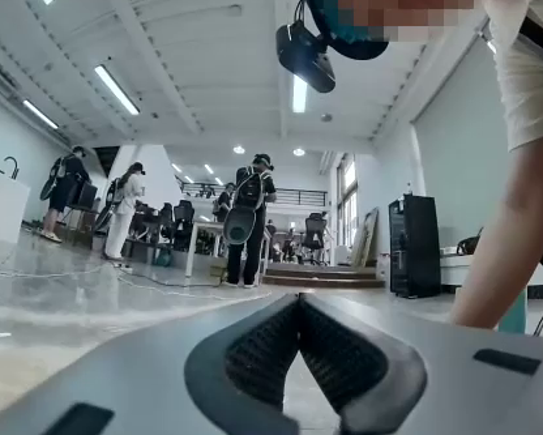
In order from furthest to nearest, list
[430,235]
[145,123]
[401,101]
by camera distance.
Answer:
[145,123], [401,101], [430,235]

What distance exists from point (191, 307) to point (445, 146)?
10.847 feet

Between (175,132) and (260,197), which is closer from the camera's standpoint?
(260,197)

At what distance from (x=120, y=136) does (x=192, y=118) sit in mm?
2561

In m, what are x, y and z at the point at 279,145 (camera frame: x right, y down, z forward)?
(0.168, -1.602, 4.205)

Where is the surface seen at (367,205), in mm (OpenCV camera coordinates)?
(2337, -267, 4435)

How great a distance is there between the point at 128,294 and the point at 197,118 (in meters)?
3.937

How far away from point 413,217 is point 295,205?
526.3 centimetres

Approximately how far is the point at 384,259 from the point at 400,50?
10.746 ft

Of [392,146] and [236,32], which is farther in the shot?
[392,146]

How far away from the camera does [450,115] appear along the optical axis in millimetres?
1756

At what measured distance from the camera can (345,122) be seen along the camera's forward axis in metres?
3.552

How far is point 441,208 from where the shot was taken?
80.81 inches

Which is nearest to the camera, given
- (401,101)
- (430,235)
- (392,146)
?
(430,235)

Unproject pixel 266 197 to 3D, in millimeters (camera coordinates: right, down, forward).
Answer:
(-62, -255, 2559)

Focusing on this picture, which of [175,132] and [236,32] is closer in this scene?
[236,32]

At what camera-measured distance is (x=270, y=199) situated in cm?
260.9

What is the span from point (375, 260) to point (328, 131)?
2993 mm

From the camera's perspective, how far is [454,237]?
178.9cm

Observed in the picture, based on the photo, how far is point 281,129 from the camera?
3.799 metres

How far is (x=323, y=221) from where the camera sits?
16.038 ft

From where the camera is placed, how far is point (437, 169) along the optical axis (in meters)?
2.128

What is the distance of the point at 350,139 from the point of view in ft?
13.212
